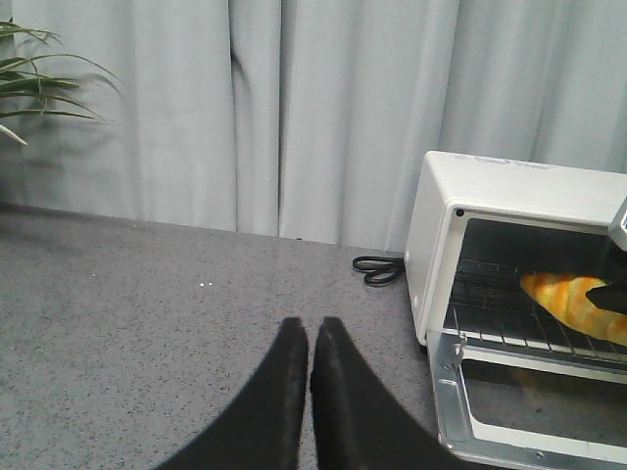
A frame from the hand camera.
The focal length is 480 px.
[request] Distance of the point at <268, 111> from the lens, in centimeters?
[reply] About 74.4 centimeters.
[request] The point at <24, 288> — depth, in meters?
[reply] About 0.626 meters.
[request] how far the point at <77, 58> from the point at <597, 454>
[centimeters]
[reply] About 81.0 centimeters.
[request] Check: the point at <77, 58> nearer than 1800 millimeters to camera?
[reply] Yes.
